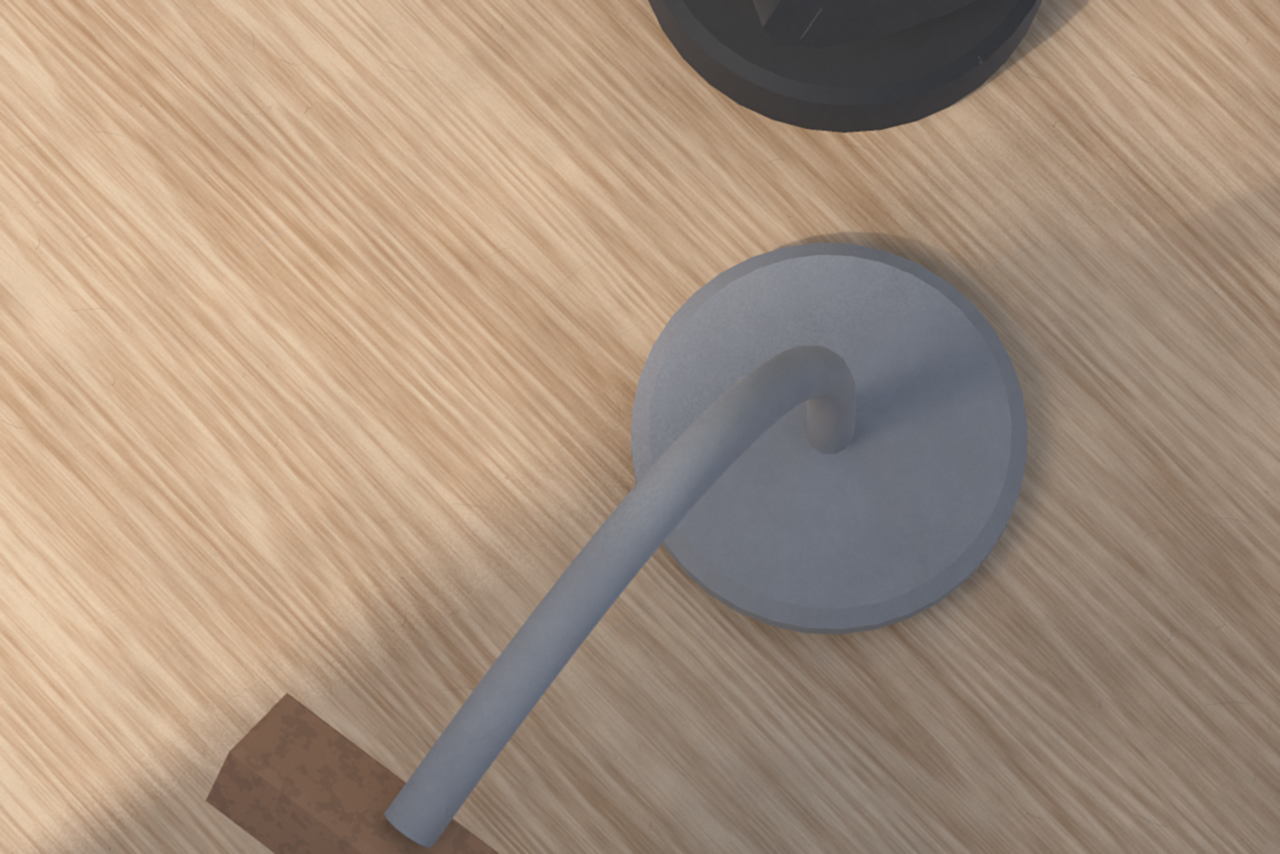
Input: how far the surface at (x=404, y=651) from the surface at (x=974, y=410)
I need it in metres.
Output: 0.18
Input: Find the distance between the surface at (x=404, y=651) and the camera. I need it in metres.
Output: 1.43
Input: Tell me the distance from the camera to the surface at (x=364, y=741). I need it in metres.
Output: 1.42
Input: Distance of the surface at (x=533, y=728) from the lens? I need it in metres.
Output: 1.42
